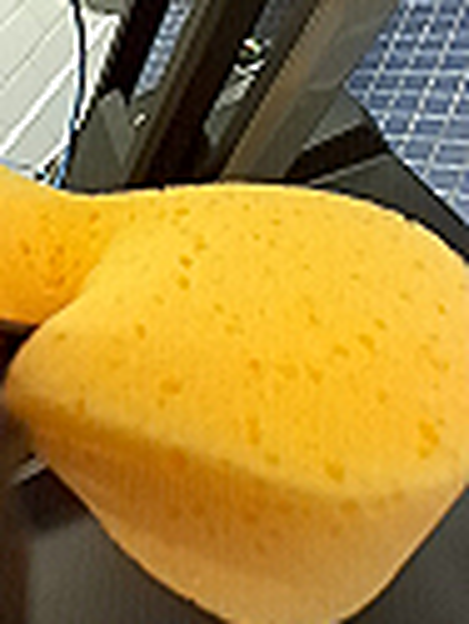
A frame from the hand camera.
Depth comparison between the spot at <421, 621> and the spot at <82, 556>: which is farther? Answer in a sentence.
I'd go with the spot at <82, 556>.
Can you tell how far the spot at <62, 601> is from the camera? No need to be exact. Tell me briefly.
Estimated at 11 in.
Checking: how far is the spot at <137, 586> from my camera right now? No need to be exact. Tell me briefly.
Looks like 10 in.
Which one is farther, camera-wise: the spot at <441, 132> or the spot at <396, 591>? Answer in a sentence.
The spot at <441, 132> is further.
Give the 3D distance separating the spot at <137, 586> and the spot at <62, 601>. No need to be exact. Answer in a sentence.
That's roughly 2 in.
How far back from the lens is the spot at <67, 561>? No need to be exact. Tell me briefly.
11 in.
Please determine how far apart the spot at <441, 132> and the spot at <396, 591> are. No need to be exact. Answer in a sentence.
I get 28 in.
